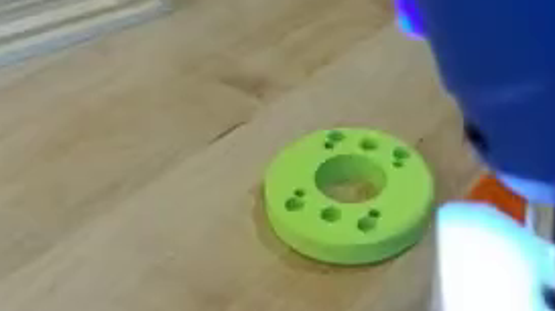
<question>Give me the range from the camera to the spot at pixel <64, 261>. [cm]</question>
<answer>About 38.3 cm.</answer>
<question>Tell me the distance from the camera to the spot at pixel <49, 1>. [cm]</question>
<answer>About 53.0 cm.</answer>
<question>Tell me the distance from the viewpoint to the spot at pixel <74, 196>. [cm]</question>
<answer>About 41.7 cm.</answer>
